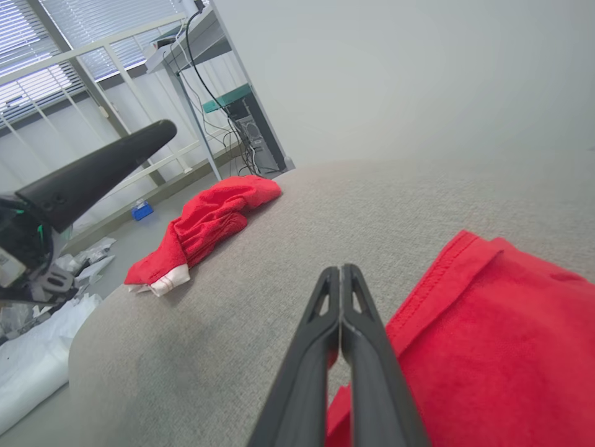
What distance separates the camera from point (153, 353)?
11.20 inches

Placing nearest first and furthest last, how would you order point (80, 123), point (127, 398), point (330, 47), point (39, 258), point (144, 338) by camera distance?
point (39, 258) → point (127, 398) → point (144, 338) → point (330, 47) → point (80, 123)

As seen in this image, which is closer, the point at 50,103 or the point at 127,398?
the point at 127,398

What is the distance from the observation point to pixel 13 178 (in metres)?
2.246

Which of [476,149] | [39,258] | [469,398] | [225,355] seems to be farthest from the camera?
[476,149]

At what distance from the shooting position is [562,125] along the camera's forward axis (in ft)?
1.572

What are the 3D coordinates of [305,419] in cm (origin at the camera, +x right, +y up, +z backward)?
(0.1, -3.6, -5.4)

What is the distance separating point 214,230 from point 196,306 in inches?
4.16

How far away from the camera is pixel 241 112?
168.1 cm

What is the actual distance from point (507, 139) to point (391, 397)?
67.2cm

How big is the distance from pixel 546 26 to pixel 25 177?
9.468 feet

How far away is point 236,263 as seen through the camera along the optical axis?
34.1cm

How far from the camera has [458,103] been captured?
0.600 metres

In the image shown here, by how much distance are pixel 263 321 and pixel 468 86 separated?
23.26 inches

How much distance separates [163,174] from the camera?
8.576 feet

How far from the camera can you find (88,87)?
2386mm

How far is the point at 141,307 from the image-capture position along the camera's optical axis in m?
0.373

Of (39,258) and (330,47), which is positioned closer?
(39,258)

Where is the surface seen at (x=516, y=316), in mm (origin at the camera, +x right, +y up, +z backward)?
(83, -35, -105)

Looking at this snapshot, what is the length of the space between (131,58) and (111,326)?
2.661 metres

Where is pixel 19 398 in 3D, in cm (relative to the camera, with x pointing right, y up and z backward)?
(-81.9, -51.6, -92.6)

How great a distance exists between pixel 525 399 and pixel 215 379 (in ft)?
0.632

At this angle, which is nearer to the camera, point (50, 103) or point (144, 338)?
point (144, 338)
